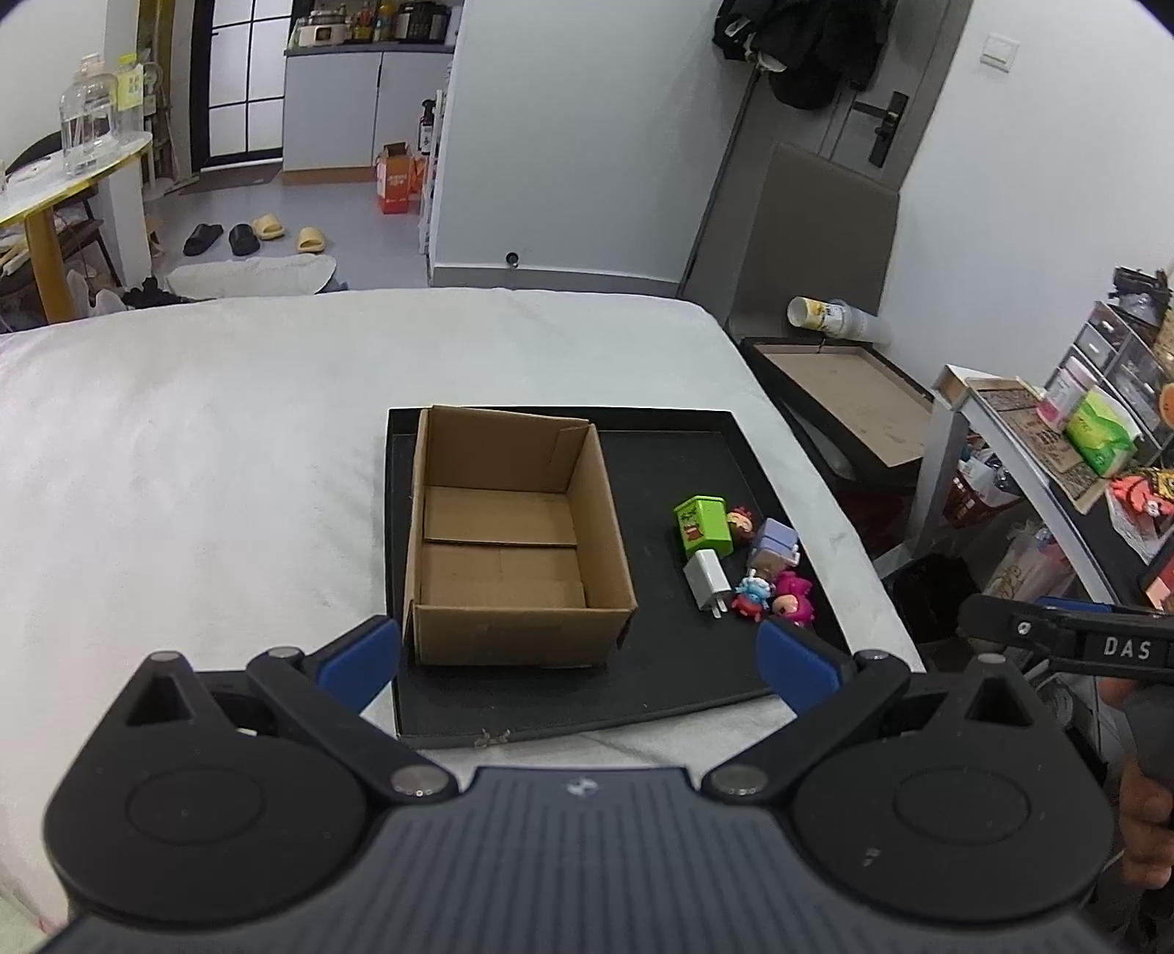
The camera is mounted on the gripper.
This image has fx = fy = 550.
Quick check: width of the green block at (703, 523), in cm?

5.0 cm

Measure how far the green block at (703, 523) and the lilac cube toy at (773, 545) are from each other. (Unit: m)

0.079 m

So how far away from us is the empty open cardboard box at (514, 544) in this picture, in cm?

48.2 cm

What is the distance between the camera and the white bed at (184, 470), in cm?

47.2 cm

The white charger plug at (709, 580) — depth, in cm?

48.0 cm

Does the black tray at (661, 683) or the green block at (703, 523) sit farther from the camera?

the green block

